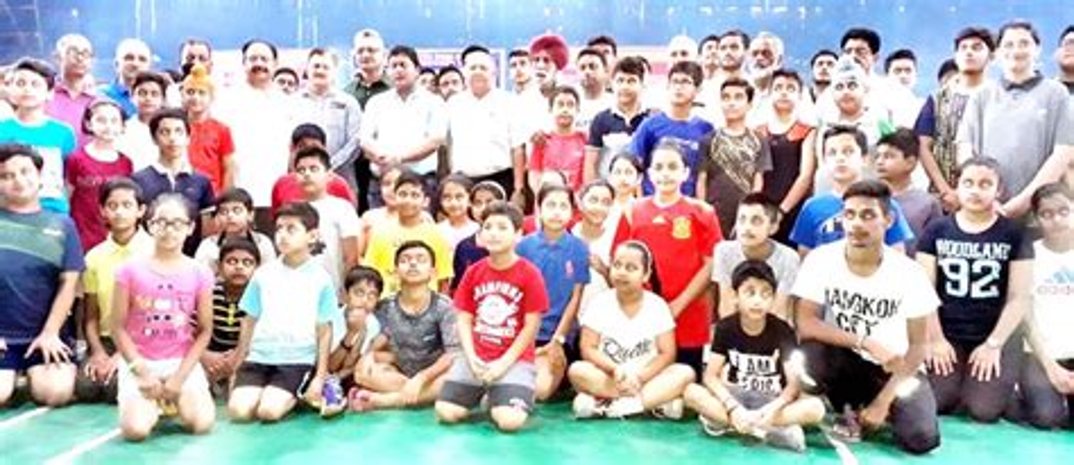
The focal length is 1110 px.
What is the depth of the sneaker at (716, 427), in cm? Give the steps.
Opposite edges: (697, 415), (730, 431)
Physical size parallel to the image plane ≈ 14.7 cm
Size in the image = √((730 − 697)² + (431 − 415)²) = 37 px
Depth = focal length × physical size / size in the image = 1110 × 14.7 / 37 = 441.0 cm
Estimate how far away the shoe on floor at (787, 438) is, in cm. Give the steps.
Opposite edges: (764, 438), (806, 447)
Physical size parallel to the image plane ≈ 16.8 cm
Size in the image = √((806 − 764)² + (447 − 438)²) = 43 px
Depth = focal length × physical size / size in the image = 1110 × 16.8 / 43 = 433.7 cm
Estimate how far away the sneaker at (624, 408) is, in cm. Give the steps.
Opposite edges: (604, 411), (643, 404)
Physical size parallel to the image plane ≈ 16.8 cm
Size in the image = √((643 − 604)² + (411 − 404)²) = 40 px
Depth = focal length × physical size / size in the image = 1110 × 16.8 / 40 = 466.2 cm
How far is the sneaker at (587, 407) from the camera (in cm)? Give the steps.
Opposite edges: (572, 405), (606, 405)
Physical size parallel to the image plane ≈ 14.9 cm
Size in the image = 606 − 572 = 34 px
Depth = focal length × physical size / size in the image = 1110 × 14.9 / 34 = 486.4 cm
